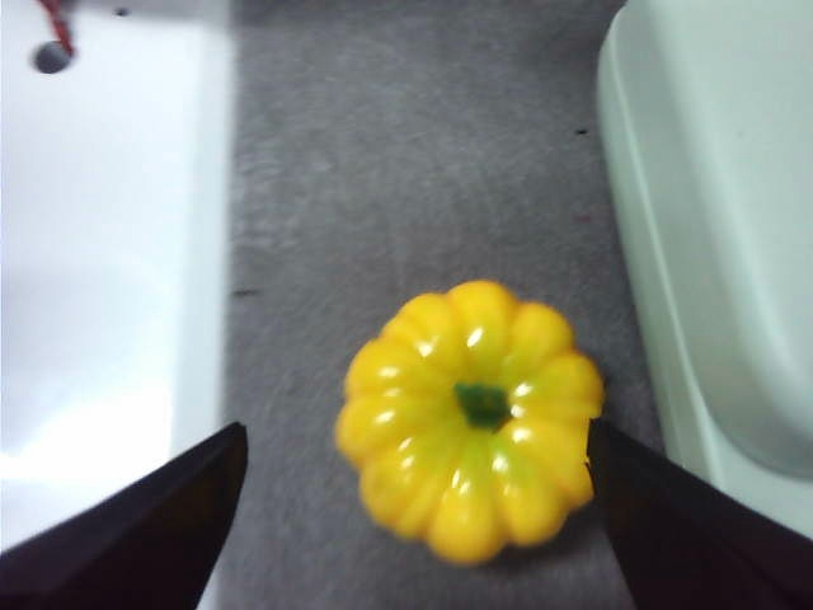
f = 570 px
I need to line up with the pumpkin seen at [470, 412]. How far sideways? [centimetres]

right: 1.4 centimetres

